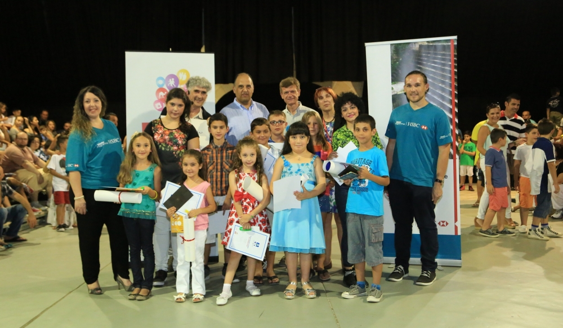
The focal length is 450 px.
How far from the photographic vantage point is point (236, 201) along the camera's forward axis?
11.7ft

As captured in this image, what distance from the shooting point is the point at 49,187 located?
7.80 m

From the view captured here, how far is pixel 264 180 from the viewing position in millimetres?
3633

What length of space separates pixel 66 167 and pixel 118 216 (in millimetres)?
575

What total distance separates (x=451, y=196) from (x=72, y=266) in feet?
12.6

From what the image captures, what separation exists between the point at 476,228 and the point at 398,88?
2.78m

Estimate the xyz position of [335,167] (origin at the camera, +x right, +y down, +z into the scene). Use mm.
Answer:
(394, 29, 3273)

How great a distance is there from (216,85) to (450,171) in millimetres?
6348

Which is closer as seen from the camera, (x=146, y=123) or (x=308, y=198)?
(x=308, y=198)

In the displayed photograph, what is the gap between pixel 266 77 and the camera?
9.26 m

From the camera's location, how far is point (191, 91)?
4535mm

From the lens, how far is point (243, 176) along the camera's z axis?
361cm

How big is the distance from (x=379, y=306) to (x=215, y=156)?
1.86 m

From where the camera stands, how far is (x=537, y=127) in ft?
18.6

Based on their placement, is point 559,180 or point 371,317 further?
point 559,180

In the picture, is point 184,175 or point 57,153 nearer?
point 184,175

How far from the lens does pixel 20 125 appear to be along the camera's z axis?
919 centimetres

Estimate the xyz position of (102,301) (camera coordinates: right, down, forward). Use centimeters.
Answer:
(-140, 108, 351)

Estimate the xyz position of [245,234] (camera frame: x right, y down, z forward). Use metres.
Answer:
(-0.29, 0.56, 3.53)

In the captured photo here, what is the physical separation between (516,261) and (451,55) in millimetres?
2110

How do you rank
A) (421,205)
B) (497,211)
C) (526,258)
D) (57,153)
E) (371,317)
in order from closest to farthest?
(371,317) < (421,205) < (526,258) < (497,211) < (57,153)

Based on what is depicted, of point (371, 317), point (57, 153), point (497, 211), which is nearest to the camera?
point (371, 317)

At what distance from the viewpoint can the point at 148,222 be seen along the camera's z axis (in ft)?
11.7
